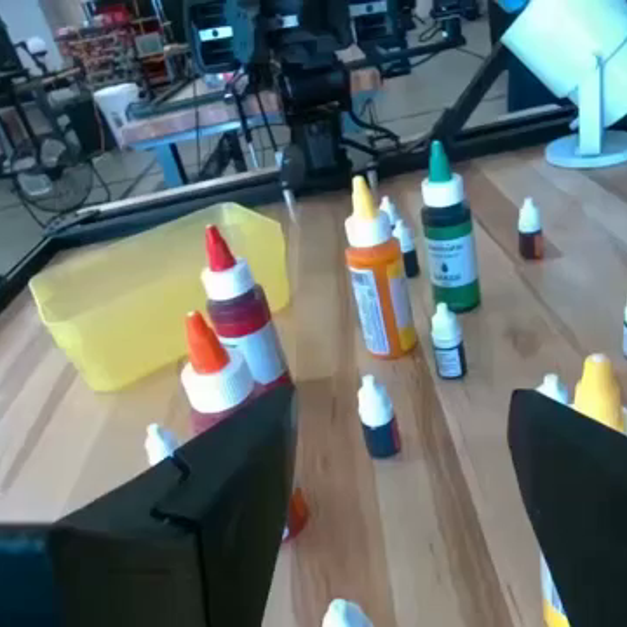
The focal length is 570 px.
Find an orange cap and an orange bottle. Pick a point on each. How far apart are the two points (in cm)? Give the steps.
Orange cap: pixel (209, 357), depth: about 23.2 cm
Orange bottle: pixel (380, 288), depth: about 35.5 cm
Offset across the image: about 8.2 cm
Depth offset = 35.5 - 23.2 = 12.3 cm
Straight-line distance = sqrt(offset across the image^2 + depth offset^2) = sqrt(8.2^2 + 12.3^2) = 14.8 cm
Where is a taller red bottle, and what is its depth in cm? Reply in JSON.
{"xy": [241, 319], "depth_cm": 30.7}
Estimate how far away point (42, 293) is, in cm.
45.1
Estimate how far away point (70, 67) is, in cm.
392.6
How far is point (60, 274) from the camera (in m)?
0.467
